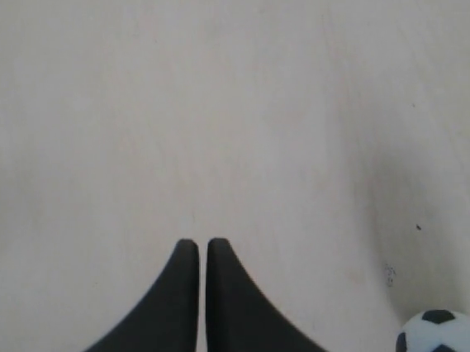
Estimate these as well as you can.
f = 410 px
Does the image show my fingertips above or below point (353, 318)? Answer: Above.
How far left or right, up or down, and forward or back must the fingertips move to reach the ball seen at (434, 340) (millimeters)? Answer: Right by 80 millimeters, then down by 36 millimeters, then forward by 8 millimeters.
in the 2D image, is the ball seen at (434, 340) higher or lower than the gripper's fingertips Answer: Lower.
